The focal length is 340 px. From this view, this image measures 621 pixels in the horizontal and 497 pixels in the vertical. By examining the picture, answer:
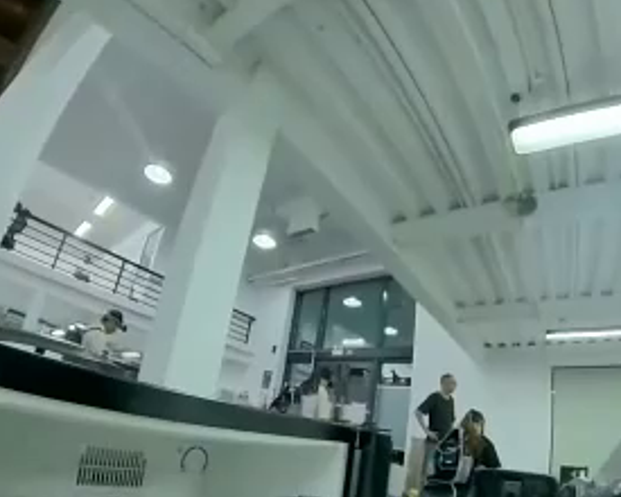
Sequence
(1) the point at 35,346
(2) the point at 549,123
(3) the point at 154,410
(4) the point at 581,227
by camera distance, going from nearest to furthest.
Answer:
(3) the point at 154,410 → (1) the point at 35,346 → (2) the point at 549,123 → (4) the point at 581,227

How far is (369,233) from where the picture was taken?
2661 mm

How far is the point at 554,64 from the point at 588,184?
39.55 inches

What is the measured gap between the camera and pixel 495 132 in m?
1.97

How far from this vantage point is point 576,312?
3.47 metres

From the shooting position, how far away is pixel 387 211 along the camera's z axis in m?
2.80

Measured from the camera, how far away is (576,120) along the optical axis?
53.73 inches

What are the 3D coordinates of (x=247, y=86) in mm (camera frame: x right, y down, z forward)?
(-316, -853, 1762)

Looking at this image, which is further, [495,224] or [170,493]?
[495,224]

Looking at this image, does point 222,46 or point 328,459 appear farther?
point 222,46

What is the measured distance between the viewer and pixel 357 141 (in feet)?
7.40

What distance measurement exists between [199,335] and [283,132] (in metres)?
1.25

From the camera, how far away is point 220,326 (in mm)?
1234

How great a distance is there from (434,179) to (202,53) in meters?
1.69

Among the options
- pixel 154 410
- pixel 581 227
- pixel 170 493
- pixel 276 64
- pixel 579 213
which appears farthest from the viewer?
pixel 581 227

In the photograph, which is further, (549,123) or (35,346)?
(549,123)

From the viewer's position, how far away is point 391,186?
2.59 m

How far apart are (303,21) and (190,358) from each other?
1633 millimetres

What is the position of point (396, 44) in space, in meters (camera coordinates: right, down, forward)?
(0.423, -1.030, 1.644)

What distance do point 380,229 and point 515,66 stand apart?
1453 mm

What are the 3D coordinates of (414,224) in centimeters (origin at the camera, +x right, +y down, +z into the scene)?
(83.9, -20.8, 277.6)

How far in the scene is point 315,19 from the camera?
1.59 meters

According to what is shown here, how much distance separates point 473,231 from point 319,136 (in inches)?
52.75
